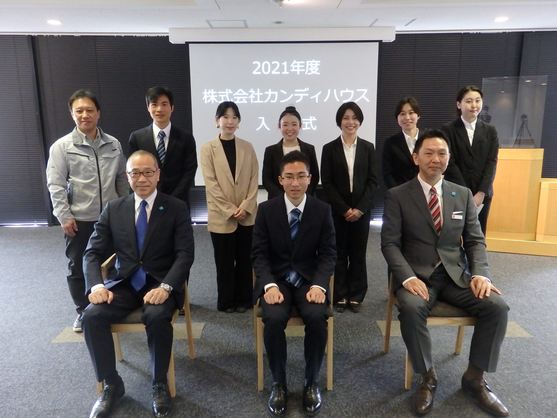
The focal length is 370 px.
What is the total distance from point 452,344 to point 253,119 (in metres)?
3.65

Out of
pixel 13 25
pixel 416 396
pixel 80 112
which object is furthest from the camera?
pixel 13 25

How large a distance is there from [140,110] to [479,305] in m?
5.14

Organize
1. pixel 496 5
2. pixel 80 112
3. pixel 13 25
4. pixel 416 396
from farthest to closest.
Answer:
pixel 13 25, pixel 496 5, pixel 80 112, pixel 416 396

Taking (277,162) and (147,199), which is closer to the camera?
(147,199)

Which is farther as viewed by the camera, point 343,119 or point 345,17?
point 345,17

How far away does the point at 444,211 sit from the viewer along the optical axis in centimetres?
198

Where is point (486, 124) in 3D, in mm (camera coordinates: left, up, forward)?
(-1725, 695, 3041)

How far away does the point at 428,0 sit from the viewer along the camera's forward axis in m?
3.89

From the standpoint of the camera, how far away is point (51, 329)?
264 centimetres

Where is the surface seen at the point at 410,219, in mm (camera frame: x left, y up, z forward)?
(-719, -59, 2010)

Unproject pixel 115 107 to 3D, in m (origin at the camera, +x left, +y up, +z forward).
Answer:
(2.40, 1.49, 5.42)

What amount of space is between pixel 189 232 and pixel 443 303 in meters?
1.40

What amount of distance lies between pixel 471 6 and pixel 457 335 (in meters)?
3.65

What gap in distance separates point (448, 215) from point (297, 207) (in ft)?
2.65

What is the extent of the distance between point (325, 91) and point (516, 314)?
3.39 meters

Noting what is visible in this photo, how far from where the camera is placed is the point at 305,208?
2031 millimetres

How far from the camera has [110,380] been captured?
5.90 feet

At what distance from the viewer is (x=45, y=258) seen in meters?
4.18

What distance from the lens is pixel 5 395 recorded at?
1.92 meters

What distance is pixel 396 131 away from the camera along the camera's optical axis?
17.8ft

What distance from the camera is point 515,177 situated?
420 centimetres

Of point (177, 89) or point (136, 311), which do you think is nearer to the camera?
point (136, 311)
